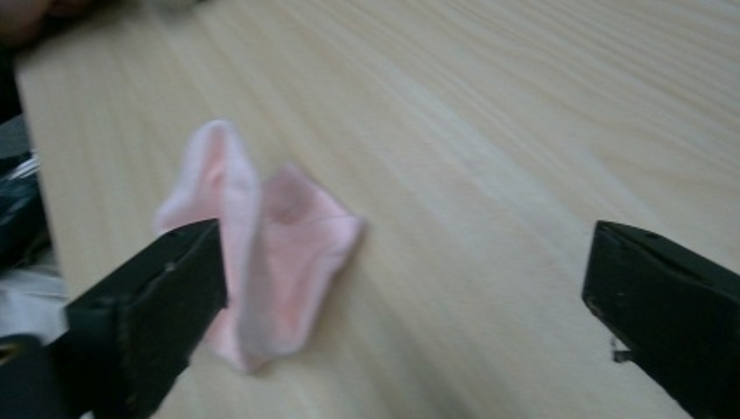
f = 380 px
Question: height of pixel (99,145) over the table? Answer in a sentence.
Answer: Its height is 0 mm.

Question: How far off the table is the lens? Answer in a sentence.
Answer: It's 155 mm up.

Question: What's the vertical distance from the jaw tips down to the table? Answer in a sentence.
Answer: I'd estimate 52 mm.

